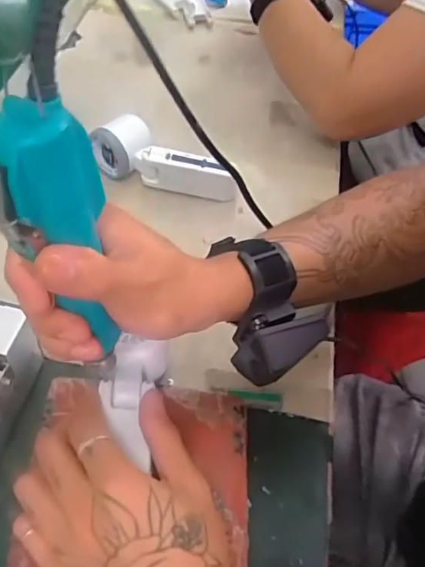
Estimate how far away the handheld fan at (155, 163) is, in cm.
56.5
